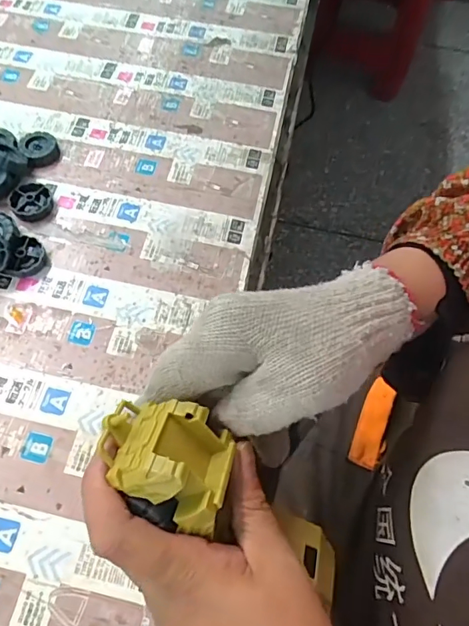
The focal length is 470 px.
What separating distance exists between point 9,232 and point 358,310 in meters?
0.313

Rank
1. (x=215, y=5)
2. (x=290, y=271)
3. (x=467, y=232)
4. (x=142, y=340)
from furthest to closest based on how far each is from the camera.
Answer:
(x=290, y=271)
(x=215, y=5)
(x=142, y=340)
(x=467, y=232)

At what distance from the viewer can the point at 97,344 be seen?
39.0 cm

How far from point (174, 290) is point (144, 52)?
0.317 meters

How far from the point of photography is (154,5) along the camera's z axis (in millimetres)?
574

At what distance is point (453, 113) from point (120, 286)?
1.335 metres

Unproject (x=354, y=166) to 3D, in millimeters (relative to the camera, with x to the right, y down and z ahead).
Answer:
(331, -407, 1316)

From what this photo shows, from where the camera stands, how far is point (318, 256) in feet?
4.032

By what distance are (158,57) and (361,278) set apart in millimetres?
417

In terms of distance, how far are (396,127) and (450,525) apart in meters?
1.276

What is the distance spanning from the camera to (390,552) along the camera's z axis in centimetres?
29.6

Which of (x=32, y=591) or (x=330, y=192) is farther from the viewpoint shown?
(x=330, y=192)

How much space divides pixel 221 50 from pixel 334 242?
777 mm

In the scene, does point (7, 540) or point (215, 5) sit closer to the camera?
point (7, 540)

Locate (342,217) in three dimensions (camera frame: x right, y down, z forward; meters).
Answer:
(0.288, -0.259, 1.280)

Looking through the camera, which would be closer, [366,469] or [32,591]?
[32,591]

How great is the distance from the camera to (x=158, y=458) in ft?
0.742

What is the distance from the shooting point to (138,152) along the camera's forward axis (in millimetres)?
480

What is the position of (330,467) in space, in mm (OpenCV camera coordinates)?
(80, 130, 408)

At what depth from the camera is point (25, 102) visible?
19.81 inches

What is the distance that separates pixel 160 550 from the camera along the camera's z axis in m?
0.222

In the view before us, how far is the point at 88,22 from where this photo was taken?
55.5 centimetres

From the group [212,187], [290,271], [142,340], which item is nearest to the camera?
[142,340]
